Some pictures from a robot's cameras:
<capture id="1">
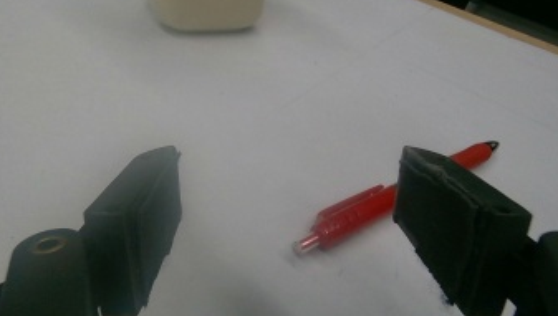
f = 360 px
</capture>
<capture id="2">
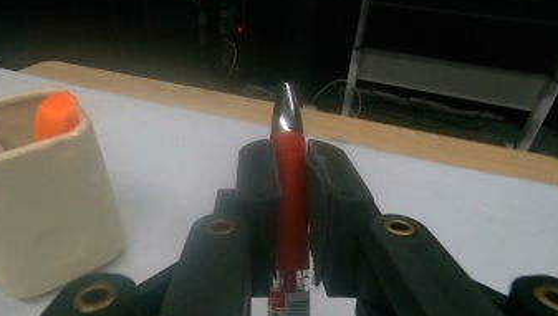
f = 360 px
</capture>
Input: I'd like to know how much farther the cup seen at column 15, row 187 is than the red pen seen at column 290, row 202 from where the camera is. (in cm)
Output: about 8.4 cm
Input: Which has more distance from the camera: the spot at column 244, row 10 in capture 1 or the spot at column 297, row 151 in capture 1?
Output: the spot at column 244, row 10 in capture 1
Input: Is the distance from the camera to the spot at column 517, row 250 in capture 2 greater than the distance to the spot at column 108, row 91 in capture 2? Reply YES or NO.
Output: NO
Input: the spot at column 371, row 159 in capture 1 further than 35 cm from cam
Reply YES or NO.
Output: NO
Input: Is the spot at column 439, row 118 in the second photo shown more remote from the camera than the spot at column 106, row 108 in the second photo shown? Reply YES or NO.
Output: YES
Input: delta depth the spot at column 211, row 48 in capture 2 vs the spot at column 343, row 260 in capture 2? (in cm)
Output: about 176.2 cm
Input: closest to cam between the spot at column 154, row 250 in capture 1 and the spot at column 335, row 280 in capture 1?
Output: the spot at column 154, row 250 in capture 1
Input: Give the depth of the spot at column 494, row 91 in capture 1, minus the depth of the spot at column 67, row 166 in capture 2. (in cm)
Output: 8.9 cm
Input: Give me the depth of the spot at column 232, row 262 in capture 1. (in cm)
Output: about 13.7 cm
